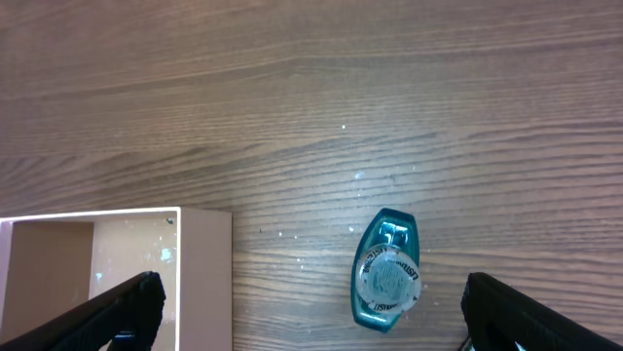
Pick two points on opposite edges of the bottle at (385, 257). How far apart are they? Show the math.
True size ≈ 7.5 cm
Edge pixels: (385, 209), (385, 331)
Apparent size = 331 − 209 = 122 px
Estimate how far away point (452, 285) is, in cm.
30.1
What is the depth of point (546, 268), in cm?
28.8
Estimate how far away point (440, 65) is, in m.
0.34
